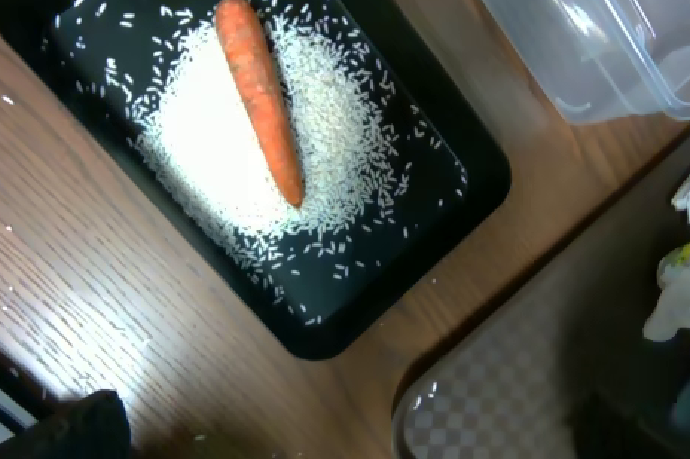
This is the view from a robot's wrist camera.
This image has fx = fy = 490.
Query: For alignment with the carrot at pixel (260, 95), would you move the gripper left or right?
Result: Left
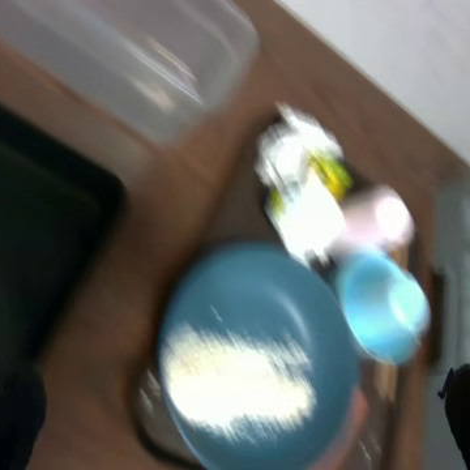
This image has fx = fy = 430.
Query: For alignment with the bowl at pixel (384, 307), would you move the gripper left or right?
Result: Right
